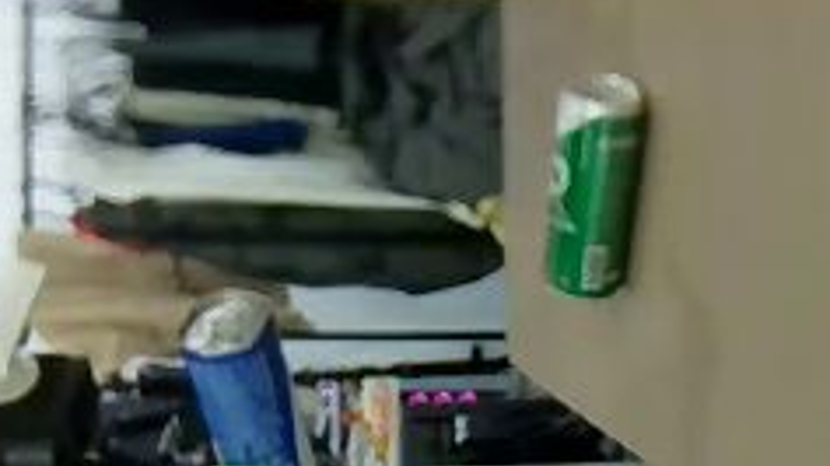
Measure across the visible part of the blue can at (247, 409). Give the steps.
Physical size ~ 4.7 cm
Edge pixels: (209, 421), (293, 396)
Size in pixels = sqrt((293 - 209)**2 + (421 - 396)**2) = 88 px
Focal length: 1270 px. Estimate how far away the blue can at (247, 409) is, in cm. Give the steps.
Depth = focal length * physical size / size in pixels = 1270 * 4.7 / 88 = 67.8 cm
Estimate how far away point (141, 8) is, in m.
2.01
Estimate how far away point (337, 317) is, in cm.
228.7
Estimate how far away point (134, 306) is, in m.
2.07
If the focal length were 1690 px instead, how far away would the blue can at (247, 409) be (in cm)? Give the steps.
Depth = focal length * physical size / size in pixels = 1690 * 4.7 / 88 = 90.3 cm
